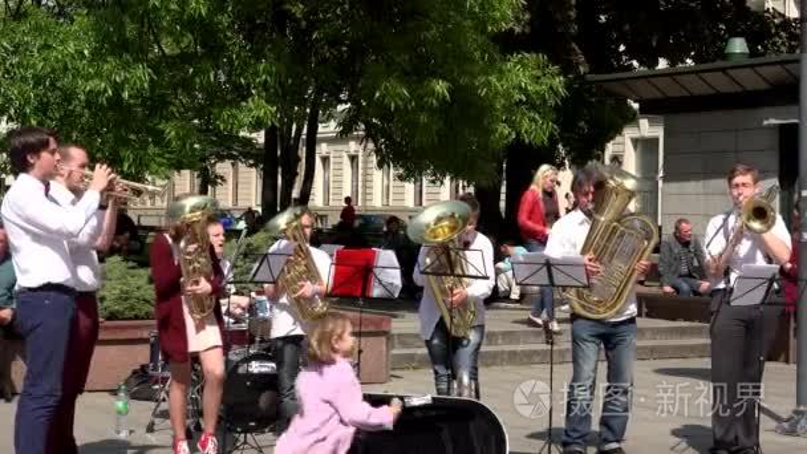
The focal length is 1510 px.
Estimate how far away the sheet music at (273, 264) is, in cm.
977.3
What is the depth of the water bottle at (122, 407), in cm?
1075.8
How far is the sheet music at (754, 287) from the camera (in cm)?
926.6
